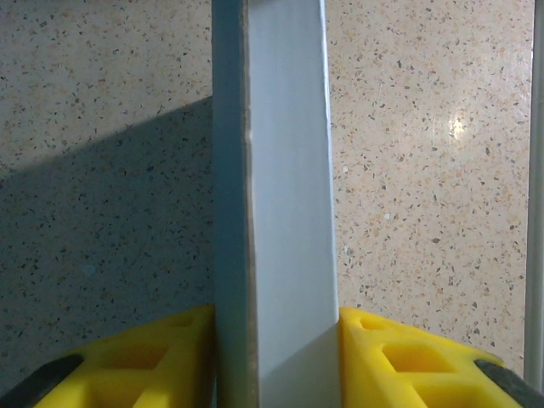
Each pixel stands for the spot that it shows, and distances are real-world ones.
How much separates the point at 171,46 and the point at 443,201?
0.694 feet

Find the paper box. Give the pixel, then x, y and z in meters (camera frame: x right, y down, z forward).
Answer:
(285, 170), at (0.003, -0.008, 0.077)

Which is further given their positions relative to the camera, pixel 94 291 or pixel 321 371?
pixel 94 291

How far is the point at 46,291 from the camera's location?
200 millimetres

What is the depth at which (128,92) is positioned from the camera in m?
0.22

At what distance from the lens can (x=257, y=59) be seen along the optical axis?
3.07 inches

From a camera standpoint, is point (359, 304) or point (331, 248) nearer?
point (331, 248)

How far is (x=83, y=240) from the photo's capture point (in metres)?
0.20

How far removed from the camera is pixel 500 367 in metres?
0.06

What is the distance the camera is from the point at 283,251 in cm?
7.5

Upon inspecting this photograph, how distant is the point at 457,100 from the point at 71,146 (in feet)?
0.86

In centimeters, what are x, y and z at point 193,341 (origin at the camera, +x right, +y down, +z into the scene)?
(-1.7, 3.0, 7.1)

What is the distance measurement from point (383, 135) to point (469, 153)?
0.201ft

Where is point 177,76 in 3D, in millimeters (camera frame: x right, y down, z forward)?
(-64, -86, 221)

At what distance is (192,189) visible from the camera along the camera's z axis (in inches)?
8.38

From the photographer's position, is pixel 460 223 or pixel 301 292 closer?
pixel 301 292

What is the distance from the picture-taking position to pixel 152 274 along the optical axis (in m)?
0.20
